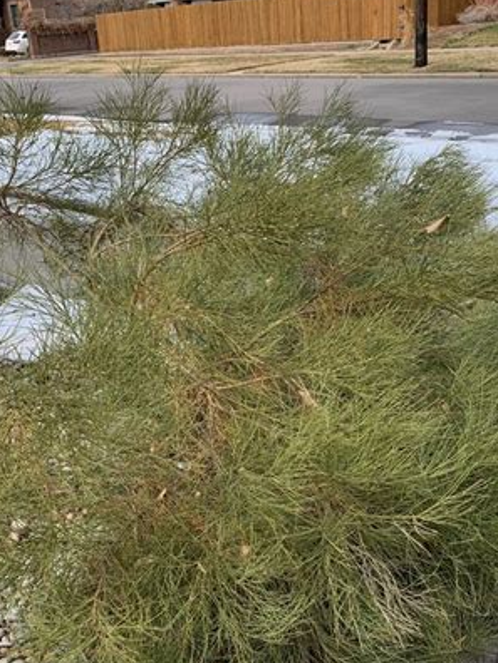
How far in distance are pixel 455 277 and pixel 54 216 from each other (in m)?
1.67

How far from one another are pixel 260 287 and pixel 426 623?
1.09 meters

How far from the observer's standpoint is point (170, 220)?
2994 millimetres

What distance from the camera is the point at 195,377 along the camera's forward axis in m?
2.16

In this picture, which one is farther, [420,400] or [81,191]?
[81,191]

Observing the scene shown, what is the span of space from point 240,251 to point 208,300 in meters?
0.41

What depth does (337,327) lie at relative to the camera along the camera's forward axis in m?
2.44

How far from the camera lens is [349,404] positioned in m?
2.02

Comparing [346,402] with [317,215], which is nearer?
[346,402]

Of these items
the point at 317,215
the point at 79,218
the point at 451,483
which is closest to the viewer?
the point at 451,483

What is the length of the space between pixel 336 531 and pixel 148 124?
2.22 metres

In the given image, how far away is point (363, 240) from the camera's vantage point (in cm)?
280

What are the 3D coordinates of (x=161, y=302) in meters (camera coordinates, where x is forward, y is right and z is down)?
(2.32, -0.24, -0.08)

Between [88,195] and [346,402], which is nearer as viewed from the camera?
[346,402]

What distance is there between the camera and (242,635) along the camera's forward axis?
6.40 ft

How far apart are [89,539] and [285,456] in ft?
1.86

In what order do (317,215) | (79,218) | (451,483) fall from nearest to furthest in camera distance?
(451,483) → (317,215) → (79,218)

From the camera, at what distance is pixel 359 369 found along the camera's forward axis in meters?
2.15

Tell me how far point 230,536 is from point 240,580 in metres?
0.11

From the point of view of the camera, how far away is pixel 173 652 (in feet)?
6.60

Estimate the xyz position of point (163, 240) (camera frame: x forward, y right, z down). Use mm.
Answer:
(2846, -287, -305)

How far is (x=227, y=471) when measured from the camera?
200cm

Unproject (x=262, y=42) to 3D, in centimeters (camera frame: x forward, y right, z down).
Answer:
(3494, 55, -1166)
